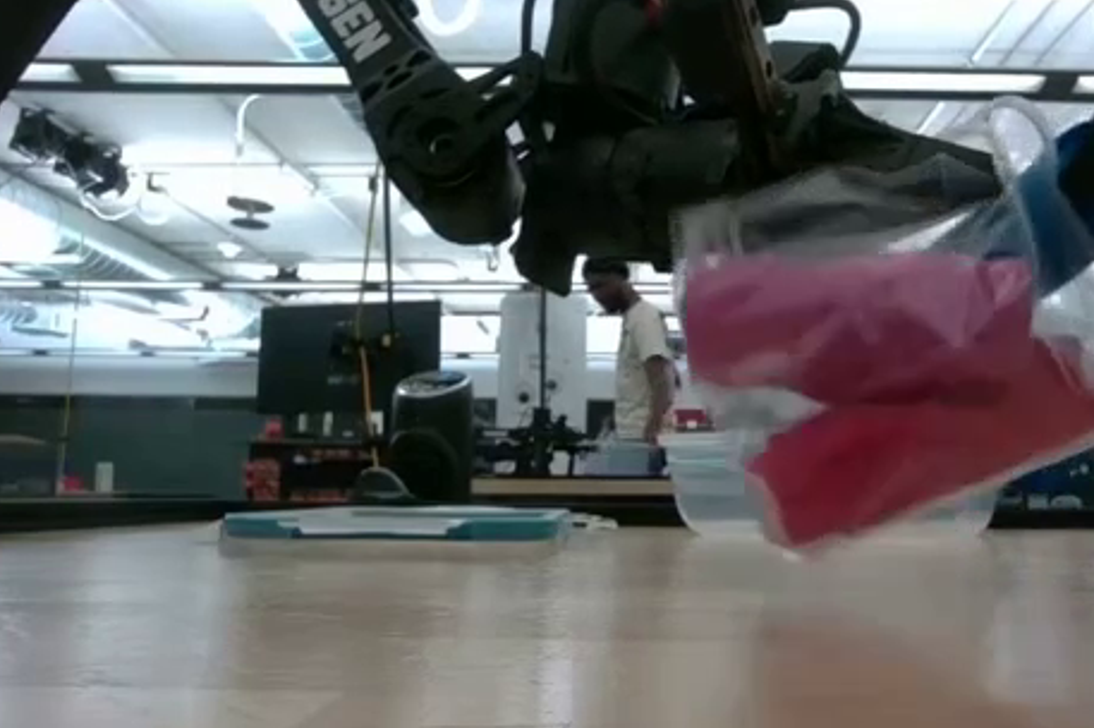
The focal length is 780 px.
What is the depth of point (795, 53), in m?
0.343
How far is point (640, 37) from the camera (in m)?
0.358
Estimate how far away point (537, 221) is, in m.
0.369
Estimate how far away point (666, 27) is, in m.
0.253
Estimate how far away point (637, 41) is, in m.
0.358
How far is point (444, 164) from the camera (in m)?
0.341
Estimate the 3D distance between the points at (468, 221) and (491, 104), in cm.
5.6
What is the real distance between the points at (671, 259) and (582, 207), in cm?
4.6
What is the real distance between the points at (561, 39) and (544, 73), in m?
0.035
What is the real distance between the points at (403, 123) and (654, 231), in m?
0.121
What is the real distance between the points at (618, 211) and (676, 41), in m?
0.093
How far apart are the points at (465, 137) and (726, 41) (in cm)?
13.9
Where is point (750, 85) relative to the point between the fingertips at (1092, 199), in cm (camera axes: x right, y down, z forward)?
-11.7, -4.6, 1.6
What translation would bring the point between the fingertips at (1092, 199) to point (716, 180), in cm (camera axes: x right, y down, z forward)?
-12.8, -1.4, 2.7
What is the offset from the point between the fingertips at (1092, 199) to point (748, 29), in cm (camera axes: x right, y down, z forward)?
-12.0, -5.9, 0.1
